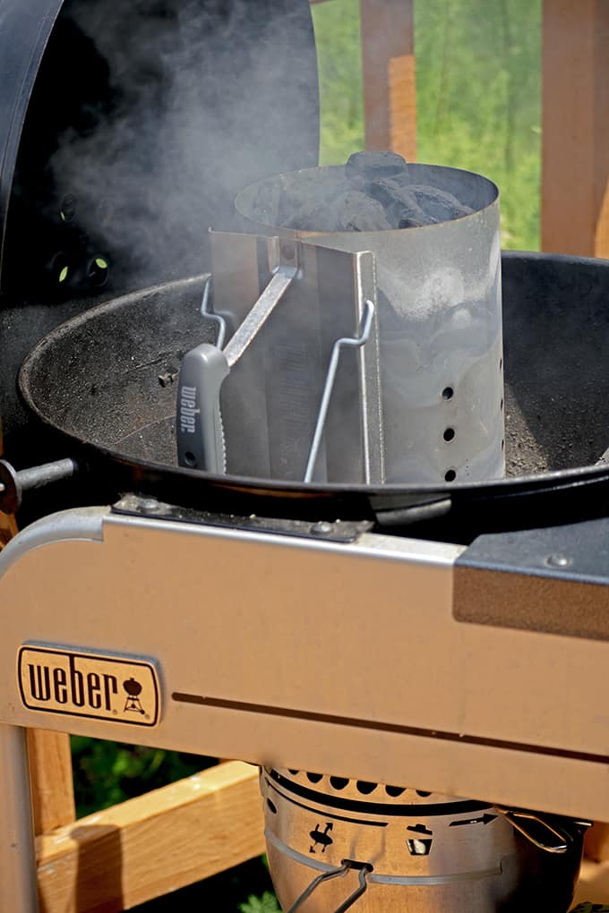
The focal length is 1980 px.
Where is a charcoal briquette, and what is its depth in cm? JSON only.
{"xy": [375, 166], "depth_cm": 150.5}
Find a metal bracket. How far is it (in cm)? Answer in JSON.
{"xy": [242, 523], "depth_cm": 125.1}
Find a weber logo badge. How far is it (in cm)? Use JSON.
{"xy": [89, 685], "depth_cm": 130.1}
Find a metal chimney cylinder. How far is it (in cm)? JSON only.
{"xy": [425, 323], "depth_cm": 141.3}
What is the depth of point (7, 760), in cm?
135.7
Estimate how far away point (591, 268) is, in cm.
161.1
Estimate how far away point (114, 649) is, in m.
1.285
